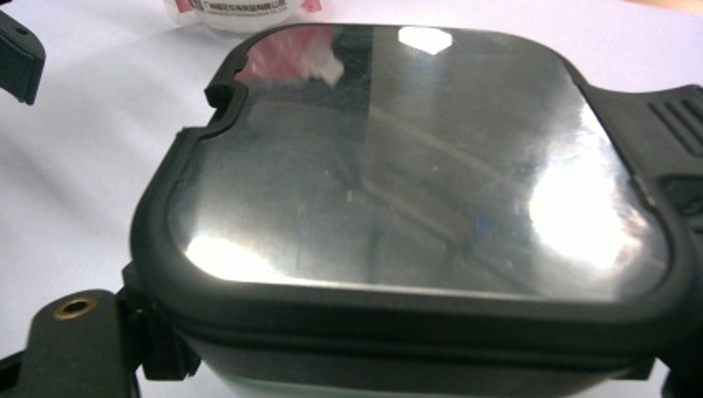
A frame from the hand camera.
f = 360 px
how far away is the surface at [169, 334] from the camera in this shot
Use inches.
Around 3.0 in.
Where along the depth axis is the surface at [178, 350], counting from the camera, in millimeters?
Around 79 mm.
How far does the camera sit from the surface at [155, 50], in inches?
Around 10.1 in.
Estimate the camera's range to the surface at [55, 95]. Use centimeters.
Around 22.9 cm.
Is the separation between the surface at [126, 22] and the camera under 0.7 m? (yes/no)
Yes.
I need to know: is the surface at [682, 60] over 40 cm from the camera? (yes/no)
No.
